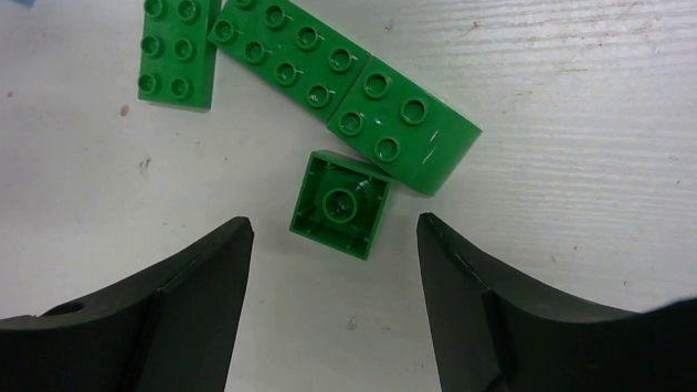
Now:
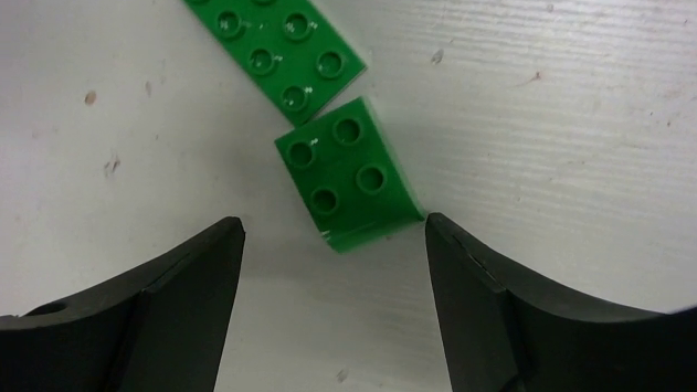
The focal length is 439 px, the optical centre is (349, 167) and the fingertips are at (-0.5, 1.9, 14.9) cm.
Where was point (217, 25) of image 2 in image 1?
[245, 56]
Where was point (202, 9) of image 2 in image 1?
[232, 47]
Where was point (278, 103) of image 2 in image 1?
[305, 102]
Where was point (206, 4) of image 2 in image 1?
[234, 43]
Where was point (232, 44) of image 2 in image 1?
[260, 68]
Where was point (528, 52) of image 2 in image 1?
[464, 7]
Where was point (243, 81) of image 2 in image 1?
[272, 93]
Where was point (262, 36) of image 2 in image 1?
[282, 54]
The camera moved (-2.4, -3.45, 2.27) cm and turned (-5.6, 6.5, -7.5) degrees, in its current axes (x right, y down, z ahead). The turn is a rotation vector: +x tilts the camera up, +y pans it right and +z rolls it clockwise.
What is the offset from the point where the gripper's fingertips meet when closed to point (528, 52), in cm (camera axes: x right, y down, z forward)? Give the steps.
Match in image 1: (464, 7)
Lens distortion: small
With the camera's turn undone = (464, 7) rotated by (5.6, -6.5, 7.5) degrees = (438, -25)
Disparity in x = 438 - 528 = -90 px
Pixels from centre = 438 - 349 = 89 px
Depth = (focal length * move right - pixels from centre * move ahead) / disparity = (439 * (-2.4) - 89 * 2.27) / (-90) = (-1053.6 - 202.03) / (-90) = -1255.63 / (-90) = 14.0 cm
Right of the camera = (x - centre x) * depth / focal length = (528 - 349) * 14.0 / 439 = 5.7 cm
Down from the camera = (y - centre y) * depth / focal length = (52 - 167) * 14.0 / 439 = -3.7 cm
Offset = (right, down, depth) - fingertips = (5.7, -3.7, 14.0) - (-0.5, 1.9, 14.9) = (6.2, -5.6, -0.9) cm
Between the fingers? no
